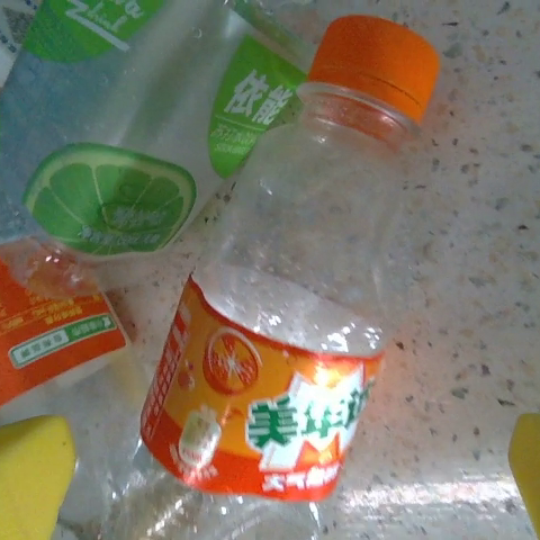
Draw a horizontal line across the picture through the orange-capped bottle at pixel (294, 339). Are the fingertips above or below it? Below.
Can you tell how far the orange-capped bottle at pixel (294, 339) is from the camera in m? 0.094 meters.
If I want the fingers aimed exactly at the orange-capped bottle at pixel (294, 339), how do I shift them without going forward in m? Right: 0.001 meters, up: 0.018 meters.
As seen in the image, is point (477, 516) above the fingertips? No.
